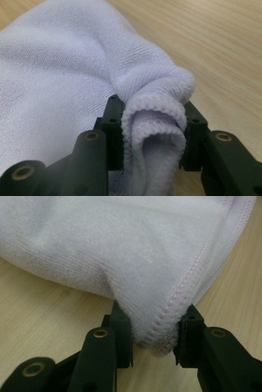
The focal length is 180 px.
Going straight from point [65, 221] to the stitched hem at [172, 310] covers 7.4 centimetres.
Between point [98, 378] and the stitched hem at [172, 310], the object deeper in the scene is the stitched hem at [172, 310].
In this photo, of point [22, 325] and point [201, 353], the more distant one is point [22, 325].
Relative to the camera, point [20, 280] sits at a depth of 11.6 centimetres.
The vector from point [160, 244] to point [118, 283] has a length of 3.3 centimetres.
